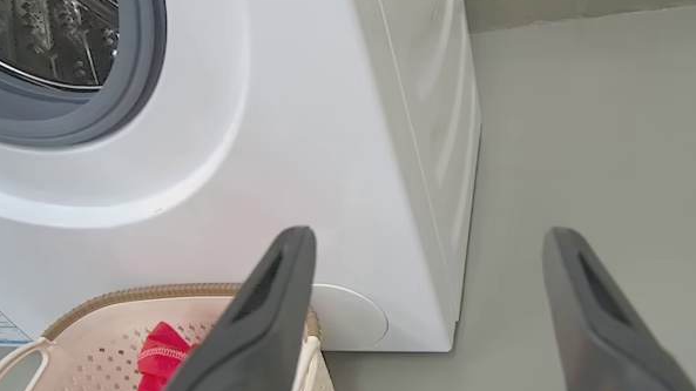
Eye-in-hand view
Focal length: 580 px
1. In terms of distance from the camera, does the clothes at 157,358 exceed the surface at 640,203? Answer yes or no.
no
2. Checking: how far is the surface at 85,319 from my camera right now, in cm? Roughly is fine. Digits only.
62
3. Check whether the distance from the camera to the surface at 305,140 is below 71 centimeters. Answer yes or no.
yes
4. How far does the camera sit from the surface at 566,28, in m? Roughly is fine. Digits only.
1.05
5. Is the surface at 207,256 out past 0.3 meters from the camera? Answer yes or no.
yes
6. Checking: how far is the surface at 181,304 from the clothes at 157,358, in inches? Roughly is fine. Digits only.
3
